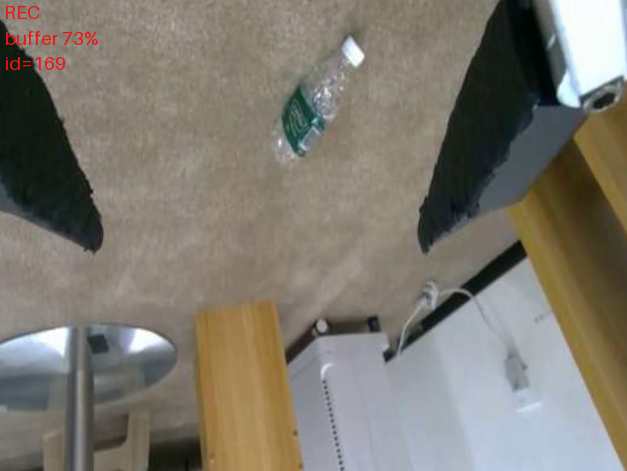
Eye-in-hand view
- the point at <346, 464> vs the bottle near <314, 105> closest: bottle near <314, 105>
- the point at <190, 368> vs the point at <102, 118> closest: point at <102, 118>
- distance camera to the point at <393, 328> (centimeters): 169.3
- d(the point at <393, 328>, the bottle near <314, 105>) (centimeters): 125.4
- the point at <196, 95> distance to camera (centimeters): 55.3
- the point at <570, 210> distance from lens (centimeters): 71.8
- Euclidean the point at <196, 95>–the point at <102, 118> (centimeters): 13.4
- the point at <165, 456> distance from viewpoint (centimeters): 226.8
